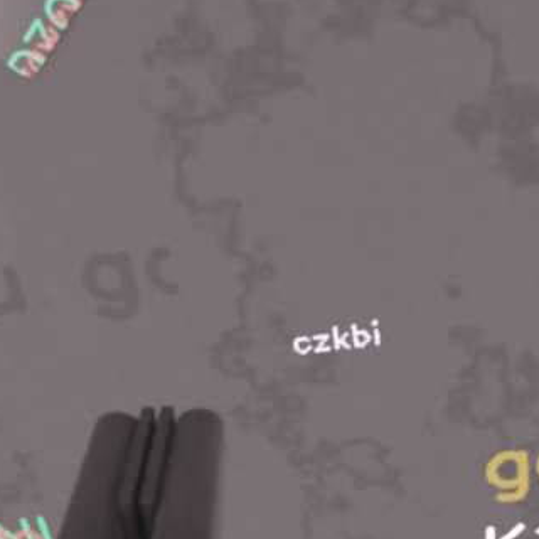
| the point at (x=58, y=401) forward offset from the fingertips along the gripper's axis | 4.1 inches |
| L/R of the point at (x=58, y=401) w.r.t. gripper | left |
